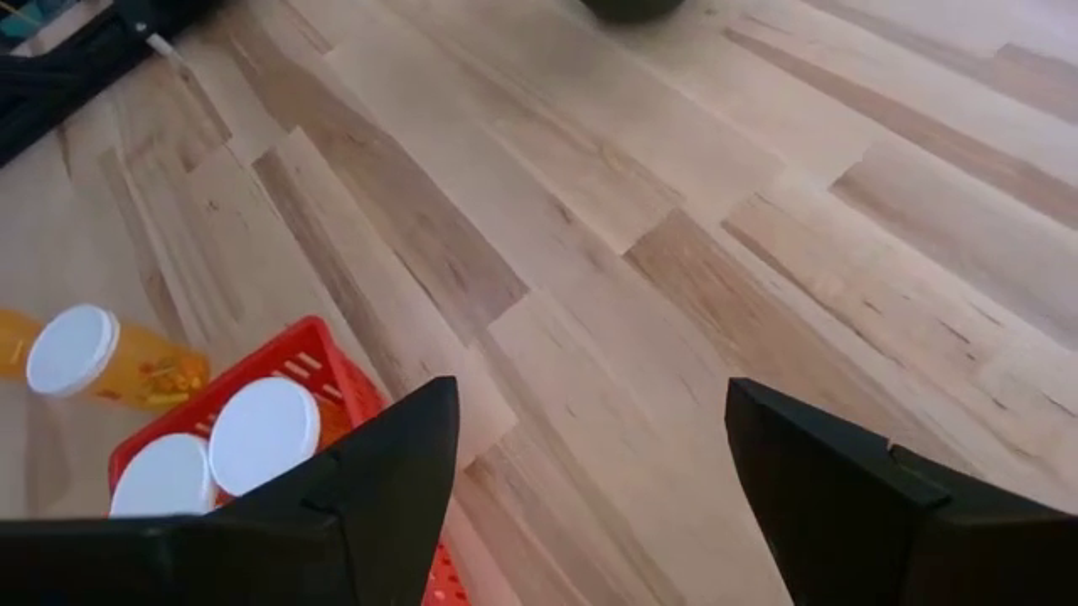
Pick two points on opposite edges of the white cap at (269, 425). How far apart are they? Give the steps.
True size: about 4.4 cm
Edges: (211, 458), (314, 401)
Apparent size = sqrt((314 - 211)^2 + (458 - 401)^2) = 118 px
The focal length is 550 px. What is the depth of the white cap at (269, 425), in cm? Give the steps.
Depth = focal length * true size / apparent size = 550 * 4.4 / 118 = 20.5 cm
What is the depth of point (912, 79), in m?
0.265
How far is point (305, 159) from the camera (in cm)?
36.9
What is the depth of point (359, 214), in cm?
33.2
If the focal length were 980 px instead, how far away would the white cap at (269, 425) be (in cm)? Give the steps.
Depth = focal length * true size / apparent size = 980 * 4.4 / 118 = 36.5 cm
